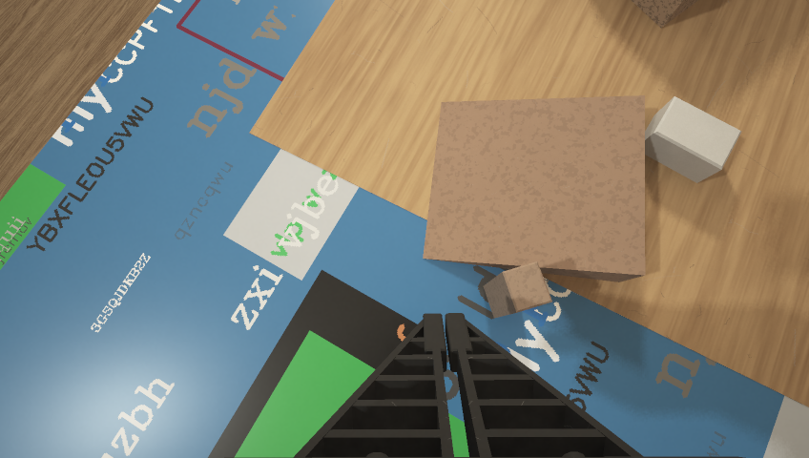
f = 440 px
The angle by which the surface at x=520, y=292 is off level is 0°.
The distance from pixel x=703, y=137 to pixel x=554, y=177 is 0.087 meters.
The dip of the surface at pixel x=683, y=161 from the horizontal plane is 90°.
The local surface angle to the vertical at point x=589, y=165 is 76°.
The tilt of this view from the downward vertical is 14°.
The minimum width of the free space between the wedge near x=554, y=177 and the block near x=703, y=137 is 0.008 meters.
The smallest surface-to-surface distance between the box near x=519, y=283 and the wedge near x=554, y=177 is 0.005 meters.
